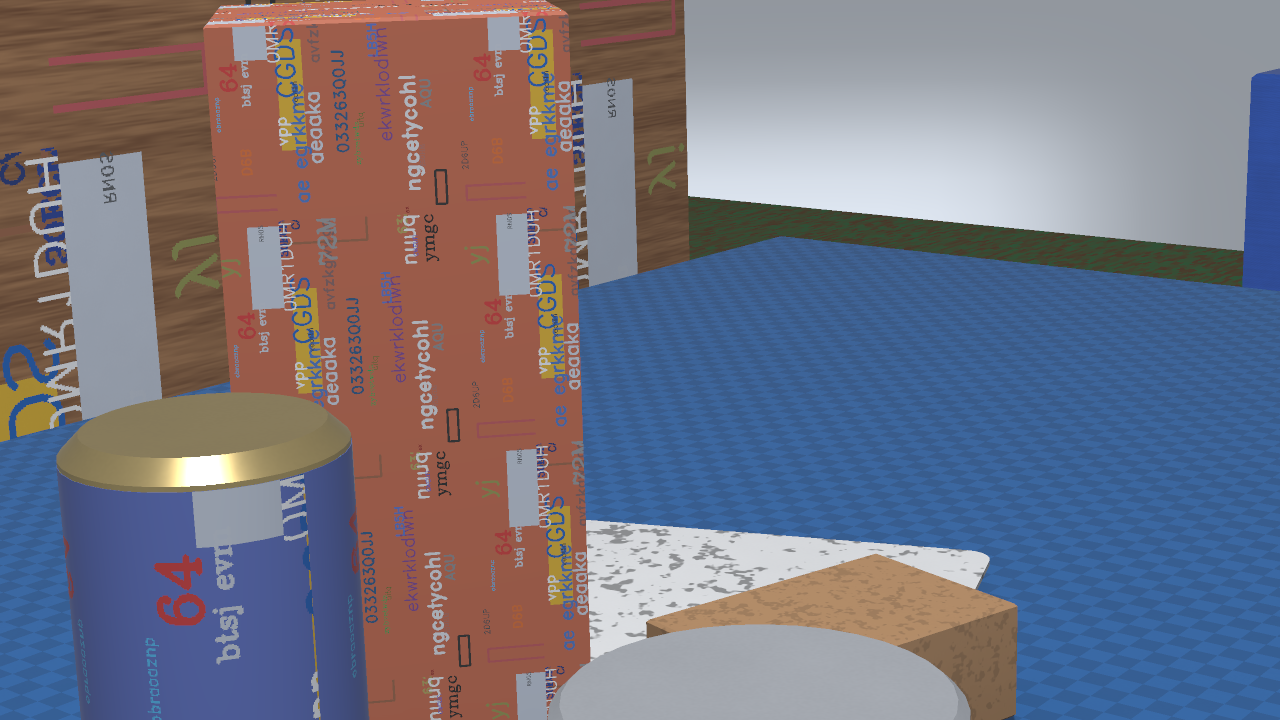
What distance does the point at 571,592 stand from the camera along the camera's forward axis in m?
0.48

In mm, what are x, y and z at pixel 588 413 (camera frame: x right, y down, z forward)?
(-23, 24, 897)

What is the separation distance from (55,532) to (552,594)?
33.4cm

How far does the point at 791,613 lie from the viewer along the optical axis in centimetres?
55.2

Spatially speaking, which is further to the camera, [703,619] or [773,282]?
[773,282]

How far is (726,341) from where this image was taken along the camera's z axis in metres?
1.02

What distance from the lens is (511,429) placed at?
0.47m

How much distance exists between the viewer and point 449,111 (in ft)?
1.48

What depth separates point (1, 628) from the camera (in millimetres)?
656

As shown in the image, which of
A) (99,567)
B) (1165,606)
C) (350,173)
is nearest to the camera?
(99,567)

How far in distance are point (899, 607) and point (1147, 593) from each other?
141 mm

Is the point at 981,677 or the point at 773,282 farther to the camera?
the point at 773,282

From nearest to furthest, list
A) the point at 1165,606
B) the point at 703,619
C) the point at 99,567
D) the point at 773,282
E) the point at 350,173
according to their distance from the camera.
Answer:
the point at 99,567
the point at 350,173
the point at 703,619
the point at 1165,606
the point at 773,282

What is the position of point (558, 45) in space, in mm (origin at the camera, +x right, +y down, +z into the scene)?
(-18, -70, 452)

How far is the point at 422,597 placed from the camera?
18.76 inches

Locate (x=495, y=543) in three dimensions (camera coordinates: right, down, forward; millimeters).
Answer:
(-34, 43, 476)

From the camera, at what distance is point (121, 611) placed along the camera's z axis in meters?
0.36

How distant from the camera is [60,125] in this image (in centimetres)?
97.8

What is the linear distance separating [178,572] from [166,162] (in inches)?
27.96

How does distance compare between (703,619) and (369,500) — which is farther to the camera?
(703,619)

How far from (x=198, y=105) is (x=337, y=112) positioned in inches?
24.35

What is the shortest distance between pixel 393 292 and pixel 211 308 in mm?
628

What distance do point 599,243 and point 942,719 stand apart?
98.8 cm
